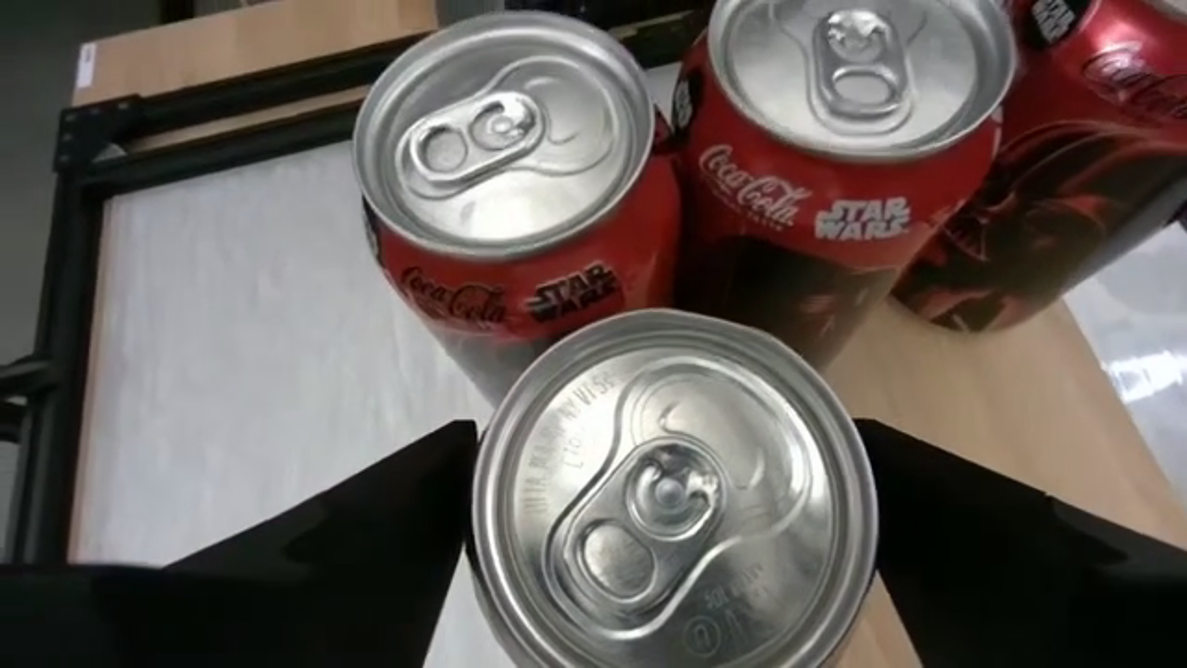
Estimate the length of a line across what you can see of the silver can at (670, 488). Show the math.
Actual size: about 5.4 cm
Opposite edges: (475, 486), (874, 491)
Size in the image = sqrt((874 - 475)^2 + (491 - 486)^2) = 399 px
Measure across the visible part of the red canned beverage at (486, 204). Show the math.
Actual size: about 5.6 cm
Opposite edges: (380, 265), (653, 110)
Size in the image = sqrt((653 - 380)^2 + (265 - 110)^2) = 314 px
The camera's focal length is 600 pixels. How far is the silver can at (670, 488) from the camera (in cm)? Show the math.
Depth = focal length * actual size / size in the image = 600 * 5.4 / 399 = 8.1 cm
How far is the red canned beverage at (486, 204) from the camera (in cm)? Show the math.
Depth = focal length * actual size / size in the image = 600 * 5.6 / 314 = 10.7 cm
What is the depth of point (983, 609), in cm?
7.0
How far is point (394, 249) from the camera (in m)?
0.105
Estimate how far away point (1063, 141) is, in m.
0.133
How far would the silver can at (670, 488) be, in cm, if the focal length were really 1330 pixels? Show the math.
Depth = focal length * actual size / size in the image = 1330 * 5.4 / 399 = 18.0 cm
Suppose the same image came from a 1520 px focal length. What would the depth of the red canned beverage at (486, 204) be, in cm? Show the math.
Depth = focal length * actual size / size in the image = 1520 * 5.6 / 314 = 27.1 cm
